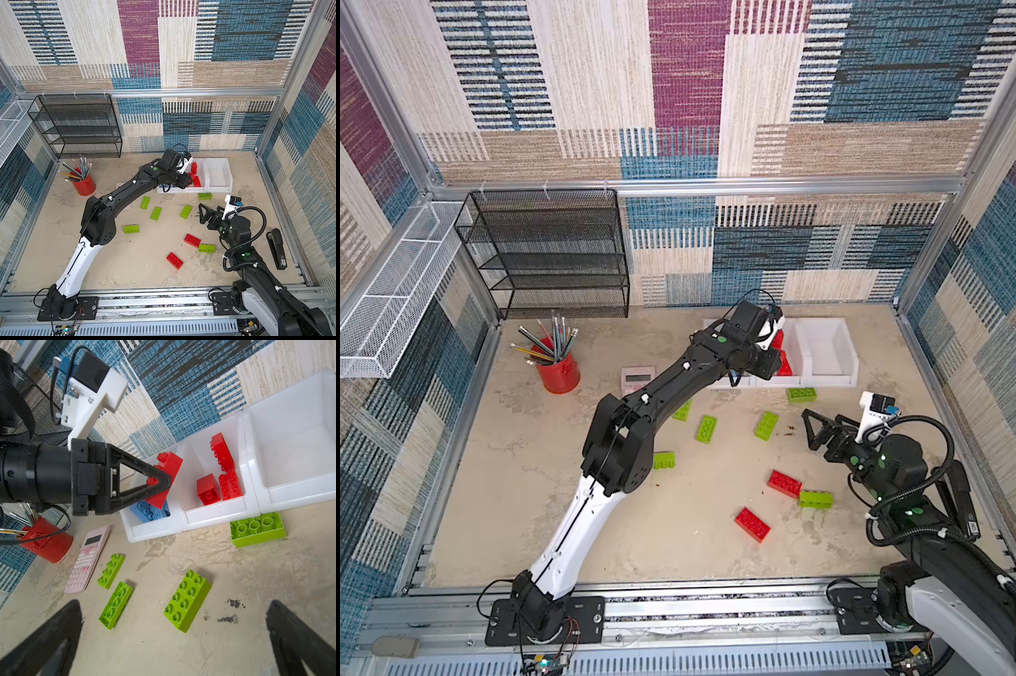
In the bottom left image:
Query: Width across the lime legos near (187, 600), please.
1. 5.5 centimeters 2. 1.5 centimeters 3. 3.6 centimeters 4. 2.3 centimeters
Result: 3.
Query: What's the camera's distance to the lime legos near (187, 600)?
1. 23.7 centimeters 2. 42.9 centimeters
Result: 1.
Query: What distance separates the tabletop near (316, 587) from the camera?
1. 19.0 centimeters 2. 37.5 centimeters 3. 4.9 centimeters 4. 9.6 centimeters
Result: 1.
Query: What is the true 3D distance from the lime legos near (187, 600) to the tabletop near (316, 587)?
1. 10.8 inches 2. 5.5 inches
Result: 2.
